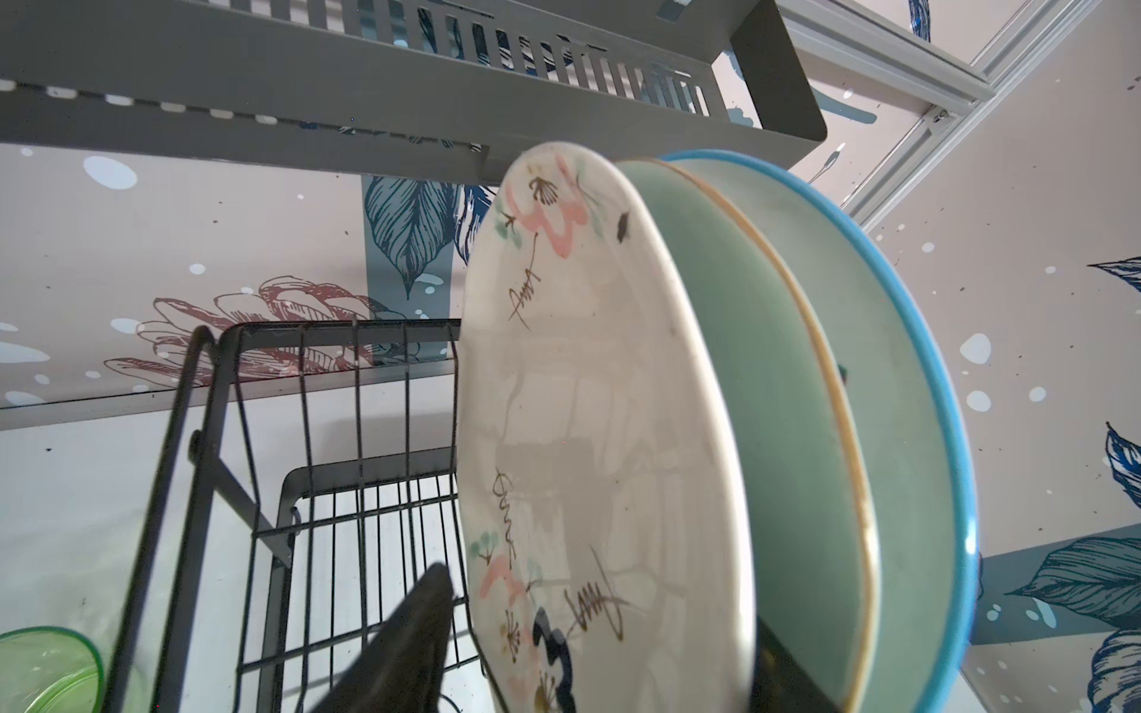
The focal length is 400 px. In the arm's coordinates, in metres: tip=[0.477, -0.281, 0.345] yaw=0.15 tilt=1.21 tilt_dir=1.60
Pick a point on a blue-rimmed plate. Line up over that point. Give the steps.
Blue-rimmed plate: at (927, 432)
Where the gripper would land: (476, 653)
Offset right in the picture ~ 0.055 m
Offset up in the picture ~ 0.015 m
Picture right, in the arm's axes = (cos(yaw), sin(yaw)) = (cos(0.15), sin(0.15)) = (0.989, 0.149)
Picture up, in the arm's axes = (-sin(yaw), cos(yaw)) = (-0.149, 0.989)
Move = offset right * picture right + offset up * picture up = 0.055 * (0.989, 0.149) + 0.015 * (-0.149, 0.989) = (0.052, 0.023) m
New position = tip + move = (0.477, -0.281) + (0.052, 0.023) = (0.529, -0.258) m
Length of the move = sqrt(0.052**2 + 0.023**2) = 0.057 m
Already lined up (within 0.02 m)? 0.057 >= 0.02, so no
